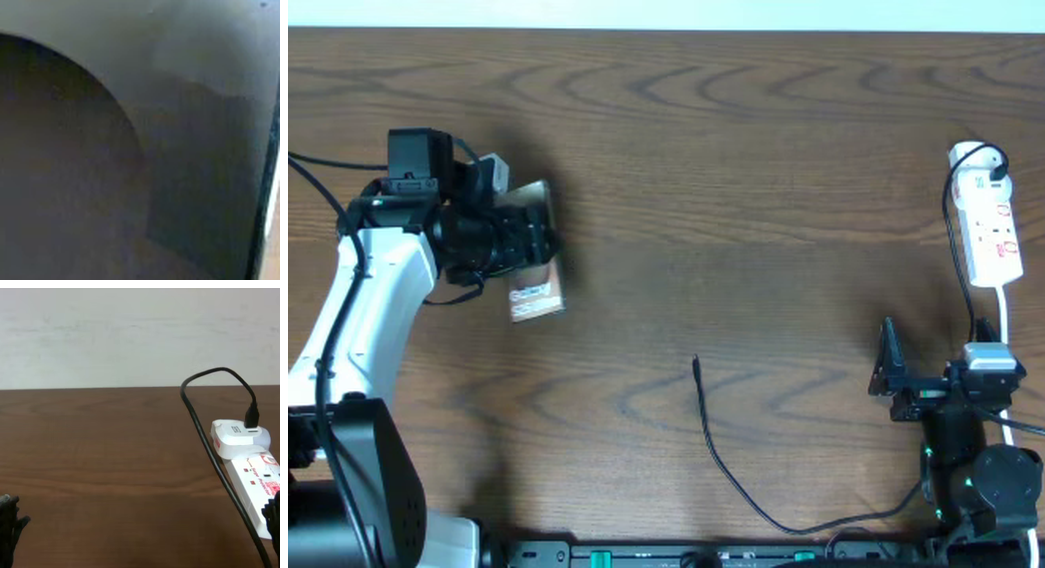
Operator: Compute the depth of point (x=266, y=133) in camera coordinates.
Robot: ~3.2 inches
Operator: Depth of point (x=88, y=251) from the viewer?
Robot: ~3.2 inches
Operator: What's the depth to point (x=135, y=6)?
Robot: ~2.8 inches
